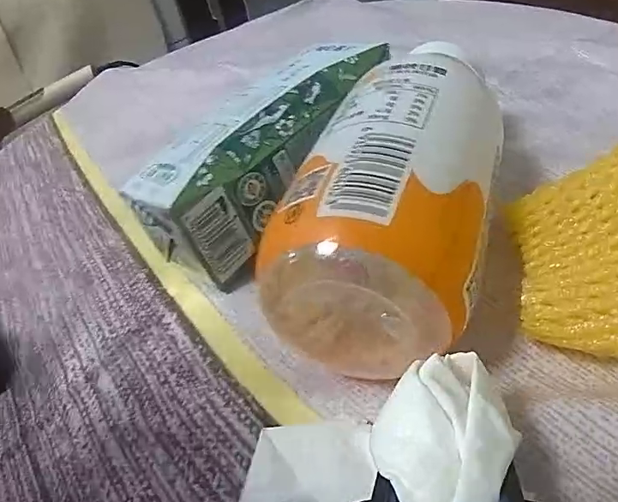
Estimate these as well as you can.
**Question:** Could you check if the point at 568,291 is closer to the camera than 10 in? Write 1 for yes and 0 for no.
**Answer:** 1

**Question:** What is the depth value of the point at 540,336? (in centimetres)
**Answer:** around 13 cm

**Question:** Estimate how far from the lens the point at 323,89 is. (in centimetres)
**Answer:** around 20 cm

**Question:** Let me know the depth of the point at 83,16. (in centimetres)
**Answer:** around 93 cm

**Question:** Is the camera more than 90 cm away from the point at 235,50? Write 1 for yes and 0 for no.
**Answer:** 0

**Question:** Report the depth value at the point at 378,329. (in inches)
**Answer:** around 5 in

